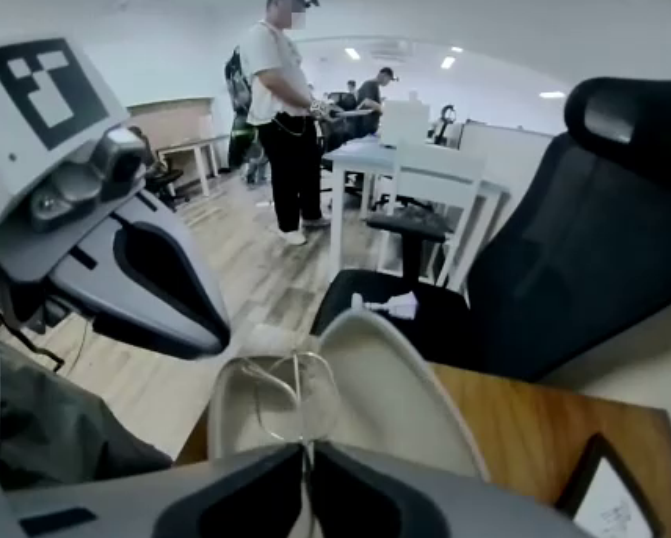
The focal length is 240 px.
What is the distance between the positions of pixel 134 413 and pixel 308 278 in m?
1.25

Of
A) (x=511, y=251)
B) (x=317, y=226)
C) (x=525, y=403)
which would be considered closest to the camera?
(x=525, y=403)

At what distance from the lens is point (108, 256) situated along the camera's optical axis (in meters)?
0.09

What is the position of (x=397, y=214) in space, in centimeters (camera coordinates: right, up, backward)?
(34.4, 31.0, -133.8)

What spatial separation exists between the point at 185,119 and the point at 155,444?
14.072 ft

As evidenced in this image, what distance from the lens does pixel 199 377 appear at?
2.969ft

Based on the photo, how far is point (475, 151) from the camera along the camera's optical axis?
150.6 cm

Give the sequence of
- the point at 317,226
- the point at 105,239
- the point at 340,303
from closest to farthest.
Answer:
the point at 105,239 → the point at 340,303 → the point at 317,226

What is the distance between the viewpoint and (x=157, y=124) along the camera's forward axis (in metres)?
2.69

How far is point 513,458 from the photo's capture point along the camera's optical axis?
12.7cm

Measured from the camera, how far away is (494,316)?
0.54 metres

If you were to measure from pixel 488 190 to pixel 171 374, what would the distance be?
5.523ft

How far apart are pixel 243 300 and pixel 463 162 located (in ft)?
4.32

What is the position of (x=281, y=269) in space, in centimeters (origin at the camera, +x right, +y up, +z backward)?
(-37.9, 0.6, -165.7)

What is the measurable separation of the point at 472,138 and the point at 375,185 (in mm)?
1472

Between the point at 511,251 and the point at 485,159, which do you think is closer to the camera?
the point at 511,251

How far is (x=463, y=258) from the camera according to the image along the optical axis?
121.0 centimetres

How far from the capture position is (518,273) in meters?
0.50

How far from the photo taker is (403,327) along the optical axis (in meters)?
0.63

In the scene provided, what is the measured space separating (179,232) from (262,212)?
2612mm

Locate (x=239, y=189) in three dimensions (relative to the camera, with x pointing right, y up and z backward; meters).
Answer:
(-1.403, 1.240, -3.401)

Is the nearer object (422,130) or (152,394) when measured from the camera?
(152,394)

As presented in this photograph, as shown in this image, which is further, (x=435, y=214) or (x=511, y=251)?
(x=435, y=214)
